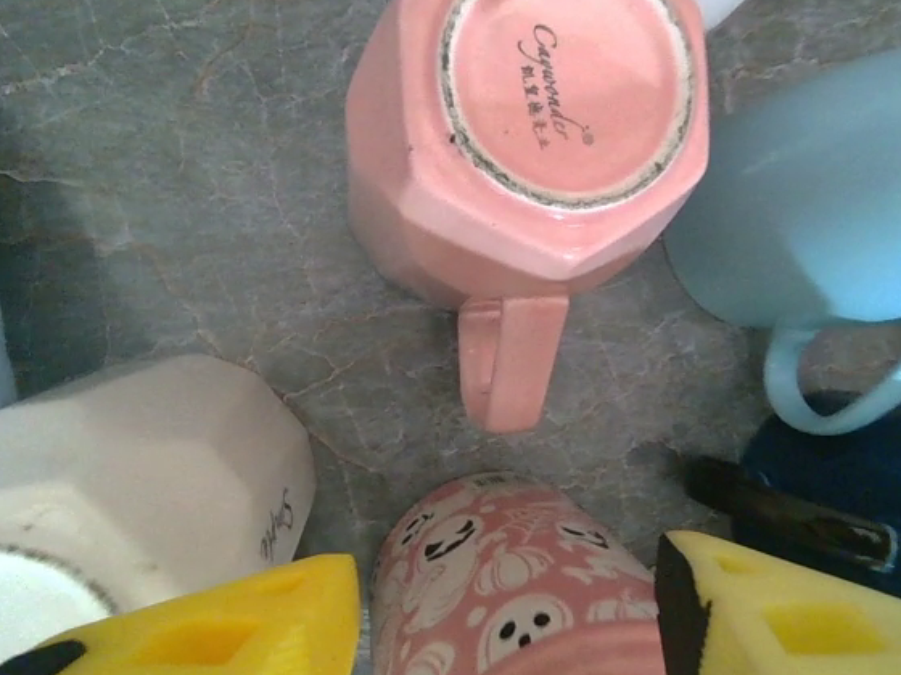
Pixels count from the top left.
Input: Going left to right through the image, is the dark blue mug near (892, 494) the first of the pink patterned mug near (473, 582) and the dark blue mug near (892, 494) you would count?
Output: no
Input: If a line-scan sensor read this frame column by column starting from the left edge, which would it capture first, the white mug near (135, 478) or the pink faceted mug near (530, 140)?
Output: the white mug
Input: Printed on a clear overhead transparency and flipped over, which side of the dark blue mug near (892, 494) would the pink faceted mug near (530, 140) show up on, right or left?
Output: right
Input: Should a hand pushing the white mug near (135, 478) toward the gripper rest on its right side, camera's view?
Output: no
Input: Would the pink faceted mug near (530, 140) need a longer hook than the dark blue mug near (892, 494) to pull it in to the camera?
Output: no
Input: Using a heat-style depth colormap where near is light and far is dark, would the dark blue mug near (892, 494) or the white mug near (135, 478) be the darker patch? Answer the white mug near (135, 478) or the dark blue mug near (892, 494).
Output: the dark blue mug
